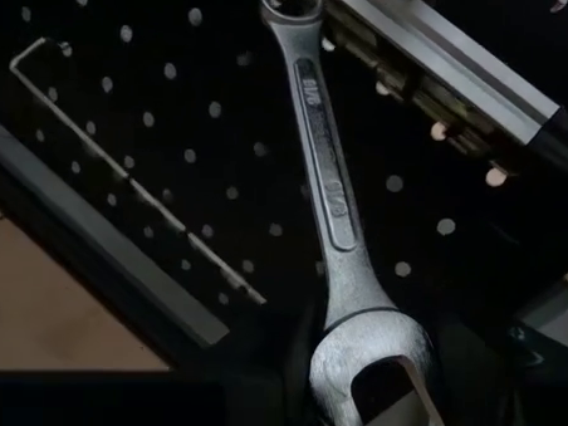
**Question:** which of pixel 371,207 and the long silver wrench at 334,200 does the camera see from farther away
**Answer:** pixel 371,207

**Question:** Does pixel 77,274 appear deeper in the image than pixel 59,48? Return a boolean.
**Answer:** true

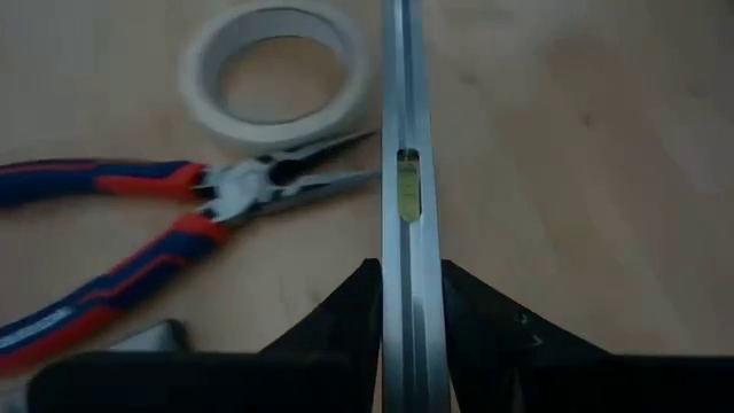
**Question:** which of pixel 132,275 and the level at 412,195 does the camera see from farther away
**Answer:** pixel 132,275

